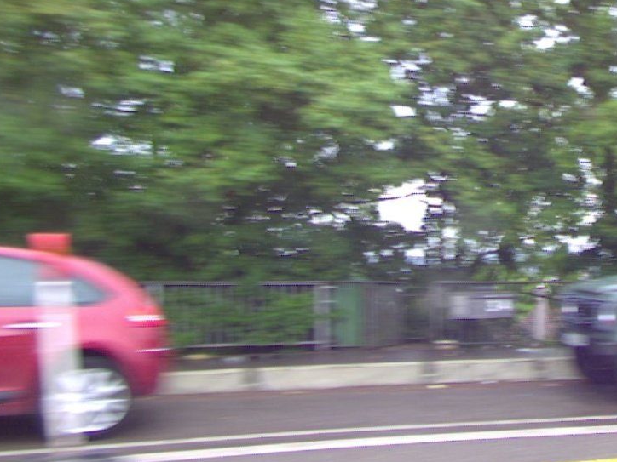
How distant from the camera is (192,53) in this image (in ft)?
35.8

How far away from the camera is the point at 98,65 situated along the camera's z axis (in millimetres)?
10484

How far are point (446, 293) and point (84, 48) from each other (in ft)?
23.2

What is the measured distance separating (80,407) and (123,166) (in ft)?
16.1

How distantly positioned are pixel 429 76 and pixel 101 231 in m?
4.98

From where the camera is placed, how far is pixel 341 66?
38.1ft

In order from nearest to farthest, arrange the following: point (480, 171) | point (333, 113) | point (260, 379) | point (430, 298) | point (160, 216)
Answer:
point (260, 379) → point (333, 113) → point (160, 216) → point (480, 171) → point (430, 298)

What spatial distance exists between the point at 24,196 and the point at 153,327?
4.69m

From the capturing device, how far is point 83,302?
279 inches

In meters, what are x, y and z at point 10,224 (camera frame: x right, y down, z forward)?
(-3.59, -0.07, 11.35)

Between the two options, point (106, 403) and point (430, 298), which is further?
point (430, 298)

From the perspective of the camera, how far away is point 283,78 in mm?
10348

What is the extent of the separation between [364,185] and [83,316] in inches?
202

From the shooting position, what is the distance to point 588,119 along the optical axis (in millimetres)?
12465

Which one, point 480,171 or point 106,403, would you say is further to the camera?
point 480,171

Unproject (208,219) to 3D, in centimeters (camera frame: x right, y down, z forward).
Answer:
(-134, -15, 1221)

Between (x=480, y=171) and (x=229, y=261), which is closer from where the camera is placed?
(x=229, y=261)

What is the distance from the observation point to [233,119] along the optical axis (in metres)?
11.1

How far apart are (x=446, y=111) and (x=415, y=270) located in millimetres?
4301

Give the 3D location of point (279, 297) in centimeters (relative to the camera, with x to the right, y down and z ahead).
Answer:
(-36, 89, 1202)

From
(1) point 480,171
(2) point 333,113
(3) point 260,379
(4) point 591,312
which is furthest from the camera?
(1) point 480,171

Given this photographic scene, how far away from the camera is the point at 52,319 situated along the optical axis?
5.76 meters

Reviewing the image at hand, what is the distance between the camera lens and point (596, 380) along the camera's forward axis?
9.32m
